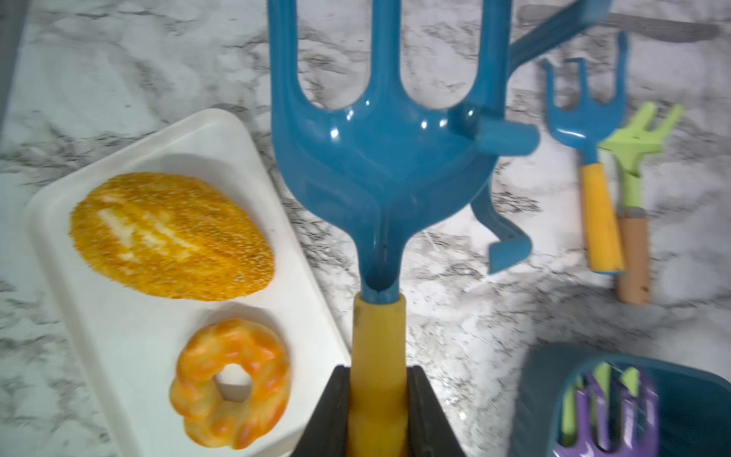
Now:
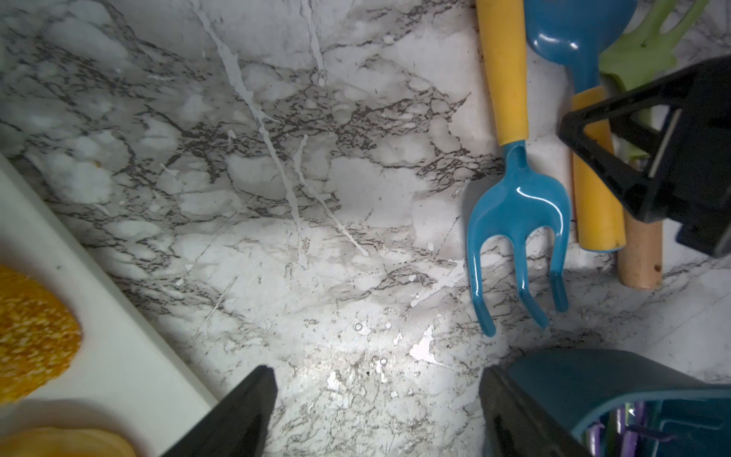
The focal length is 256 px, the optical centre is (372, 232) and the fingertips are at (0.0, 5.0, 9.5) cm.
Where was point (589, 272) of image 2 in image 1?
[603, 291]
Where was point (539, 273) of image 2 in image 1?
[561, 284]
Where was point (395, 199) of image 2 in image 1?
[459, 219]
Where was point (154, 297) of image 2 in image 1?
[312, 256]
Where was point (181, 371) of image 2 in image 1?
[322, 304]
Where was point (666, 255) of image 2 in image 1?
[669, 288]
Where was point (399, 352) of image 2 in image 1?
[453, 323]
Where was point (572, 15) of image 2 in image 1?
[579, 119]
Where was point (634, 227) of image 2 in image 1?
[632, 258]
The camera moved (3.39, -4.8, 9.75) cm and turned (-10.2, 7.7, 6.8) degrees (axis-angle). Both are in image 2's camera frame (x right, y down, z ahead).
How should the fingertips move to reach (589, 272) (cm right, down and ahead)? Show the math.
Match in image 1: (603, 291)
Lens distortion: small
Corrected for the turn = (603, 291) rotated by (10.2, -7.7, -6.8) degrees = (546, 218)
Shift in y = 218 - 272 = -54 px
Pixels from centre = 218 - 232 = -14 px
Depth = (focal length * move down - pixels from centre * move ahead) / shift = (256 * (-4.8) - (-14) * 9.75) / (-54) = (-1228.8 - (-136.5)) / (-54) = -1092.3 / (-54) = 20.2 cm
Right of the camera ≈ 17.1 cm
Down from the camera ≈ 2.9 cm
Offset = (right, down, depth) - fingertips = (17.1, 2.9, 20.2) - (0.0, 5.0, 9.5) = (17.1, -2.1, 10.7) cm
Would the fingertips close on that exact spot? no
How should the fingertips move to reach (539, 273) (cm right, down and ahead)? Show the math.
Match in image 1: (561, 284)
Lens distortion: small
Corrected for the turn = (561, 284) rotated by (10.2, -7.7, -6.8) degrees = (512, 217)
Shift in y = 217 - 273 = -56 px
Pixels from centre = 217 - 232 = -15 px
Depth = (focal length * move down - pixels from centre * move ahead) / shift = (256 * (-4.8) - (-15) * 9.75) / (-56) = (-1228.8 - (-146.25)) / (-56) = -1082.55 / (-56) = 19.3 cm
Right of the camera ≈ 12.6 cm
Down from the camera ≈ 2.9 cm
Offset = (right, down, depth) - fingertips = (12.6, 2.9, 19.3) - (0.0, 5.0, 9.5) = (12.6, -2.1, 9.8) cm
Would the fingertips close on that exact spot? no
